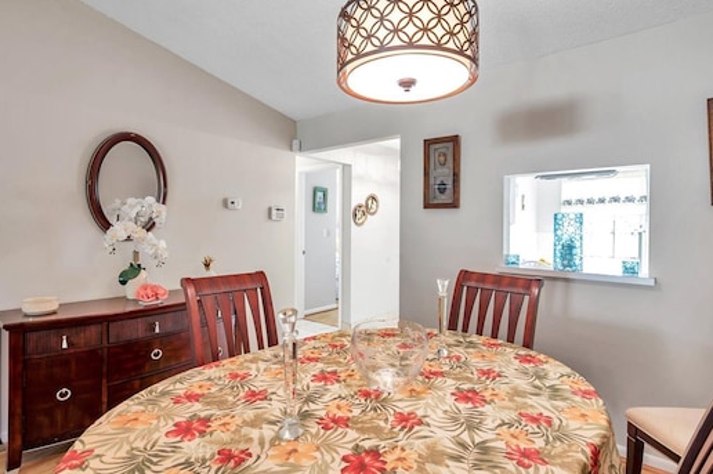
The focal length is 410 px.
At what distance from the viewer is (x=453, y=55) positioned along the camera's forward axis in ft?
3.63

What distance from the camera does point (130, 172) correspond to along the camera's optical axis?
9.40ft

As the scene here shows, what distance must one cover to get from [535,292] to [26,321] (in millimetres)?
2502

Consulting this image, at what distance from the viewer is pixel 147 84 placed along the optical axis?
294cm

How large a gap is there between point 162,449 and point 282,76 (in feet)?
9.36

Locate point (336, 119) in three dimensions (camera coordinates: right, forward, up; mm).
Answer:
(-182, 3674, 1074)

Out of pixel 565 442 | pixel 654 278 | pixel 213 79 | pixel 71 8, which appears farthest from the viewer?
pixel 213 79

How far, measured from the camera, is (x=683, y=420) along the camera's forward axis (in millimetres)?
1673

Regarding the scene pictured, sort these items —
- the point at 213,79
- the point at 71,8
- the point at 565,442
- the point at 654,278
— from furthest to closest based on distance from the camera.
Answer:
the point at 213,79 > the point at 71,8 > the point at 654,278 > the point at 565,442

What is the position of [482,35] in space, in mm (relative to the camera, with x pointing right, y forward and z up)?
(749, 2380, 1197)

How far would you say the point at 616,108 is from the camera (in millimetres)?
2261

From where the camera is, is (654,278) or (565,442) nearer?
(565,442)

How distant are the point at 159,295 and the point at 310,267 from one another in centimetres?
305

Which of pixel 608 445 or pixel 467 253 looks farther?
pixel 467 253

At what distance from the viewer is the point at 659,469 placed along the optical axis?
2.16 meters

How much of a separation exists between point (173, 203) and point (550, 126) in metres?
2.72

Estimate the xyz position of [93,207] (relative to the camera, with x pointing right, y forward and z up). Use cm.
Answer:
(-174, 267, 19)

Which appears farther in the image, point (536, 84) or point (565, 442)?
point (536, 84)

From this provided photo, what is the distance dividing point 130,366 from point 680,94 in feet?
11.1

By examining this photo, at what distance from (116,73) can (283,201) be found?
1.69 m

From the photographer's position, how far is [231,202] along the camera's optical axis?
348 centimetres

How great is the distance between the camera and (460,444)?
36.1 inches

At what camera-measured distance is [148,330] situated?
8.19ft
